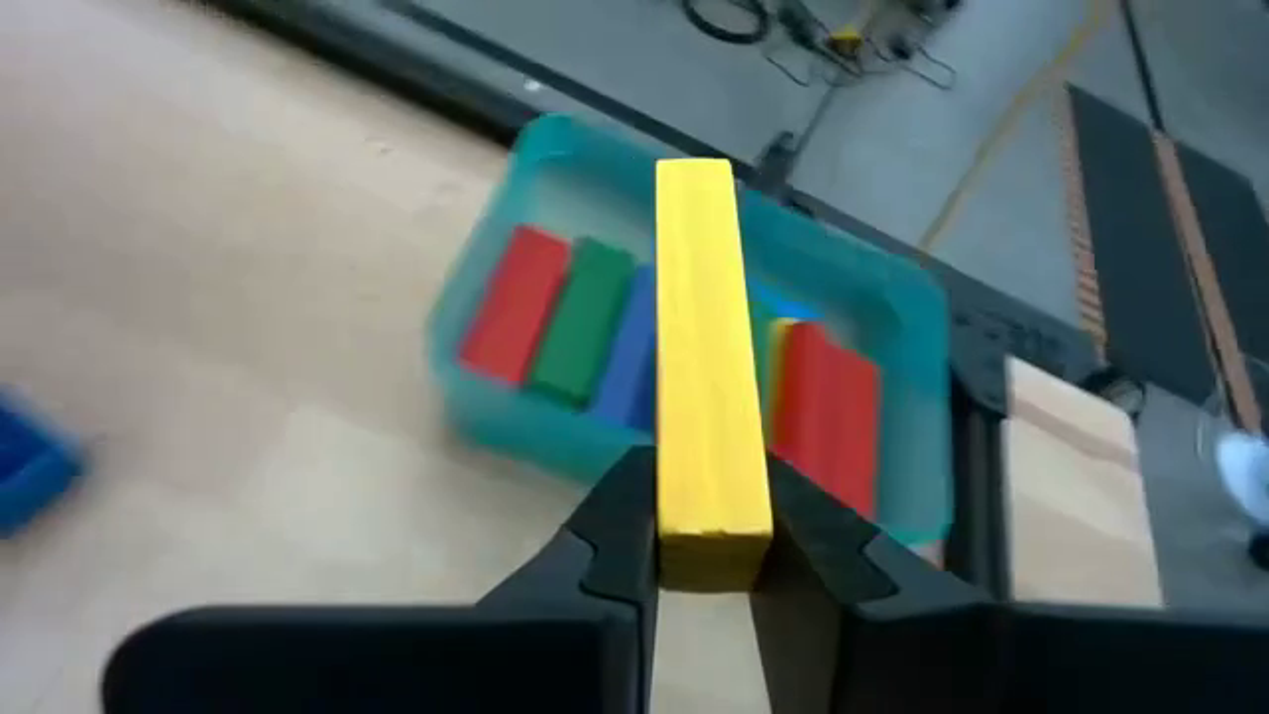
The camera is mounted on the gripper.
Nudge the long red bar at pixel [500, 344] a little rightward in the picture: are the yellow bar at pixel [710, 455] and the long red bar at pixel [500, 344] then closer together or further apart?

closer together

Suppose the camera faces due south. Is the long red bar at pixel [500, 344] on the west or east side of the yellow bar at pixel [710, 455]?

east

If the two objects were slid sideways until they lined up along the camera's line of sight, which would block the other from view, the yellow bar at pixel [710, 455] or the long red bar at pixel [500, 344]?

the yellow bar

